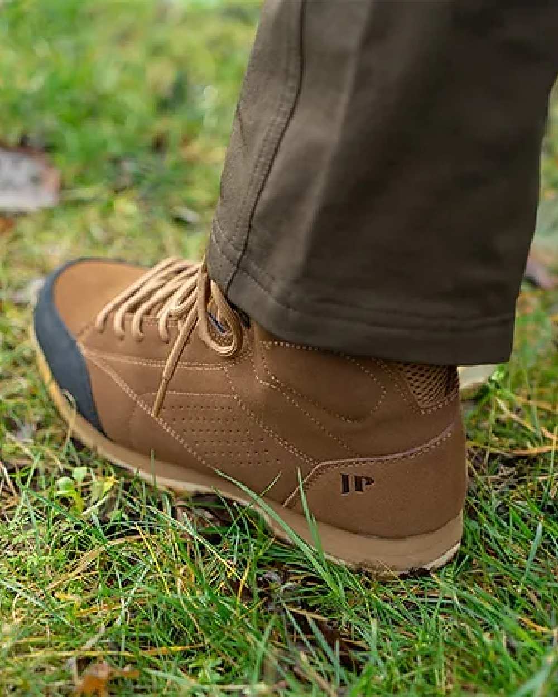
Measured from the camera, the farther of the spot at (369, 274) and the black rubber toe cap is the black rubber toe cap.
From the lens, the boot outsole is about 29.3in away.
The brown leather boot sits 29.3in from the camera.
